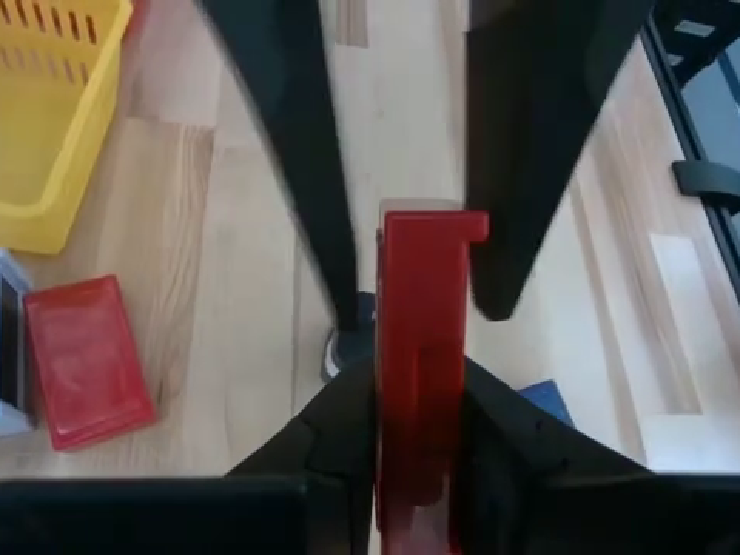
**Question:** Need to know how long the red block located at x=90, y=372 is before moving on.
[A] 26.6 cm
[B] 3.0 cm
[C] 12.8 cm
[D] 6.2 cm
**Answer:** D

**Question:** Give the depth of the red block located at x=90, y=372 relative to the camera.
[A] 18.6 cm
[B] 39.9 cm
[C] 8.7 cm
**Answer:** A

